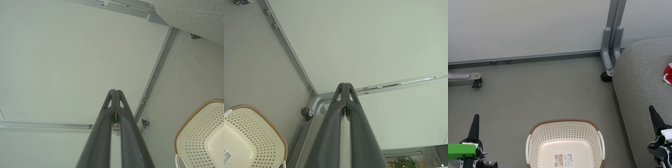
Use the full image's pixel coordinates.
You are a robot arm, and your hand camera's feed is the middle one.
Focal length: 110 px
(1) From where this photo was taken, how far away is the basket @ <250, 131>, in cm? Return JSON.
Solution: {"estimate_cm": 45.2}
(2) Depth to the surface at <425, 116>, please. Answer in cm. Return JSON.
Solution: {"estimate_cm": 98.9}
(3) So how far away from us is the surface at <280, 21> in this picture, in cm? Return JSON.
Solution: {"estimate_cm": 67.0}
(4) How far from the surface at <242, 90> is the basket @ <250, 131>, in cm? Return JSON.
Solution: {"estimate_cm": 17.7}
